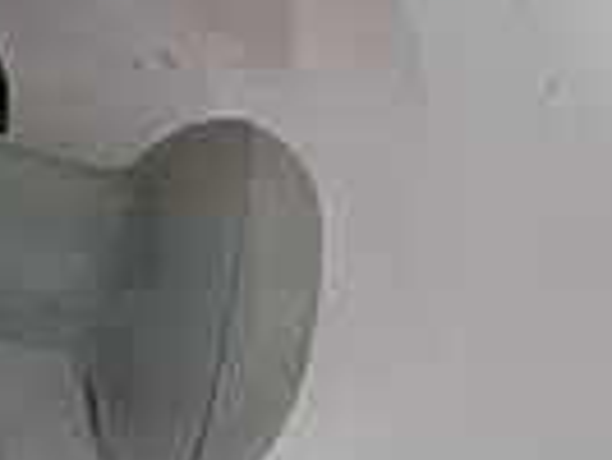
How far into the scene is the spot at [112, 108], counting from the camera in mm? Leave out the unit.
239
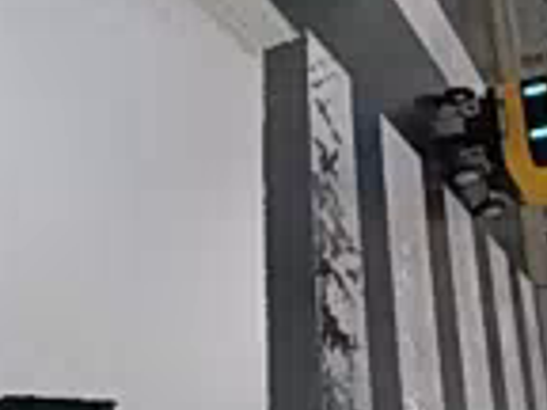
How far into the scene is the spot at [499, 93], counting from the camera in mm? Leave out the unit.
4550
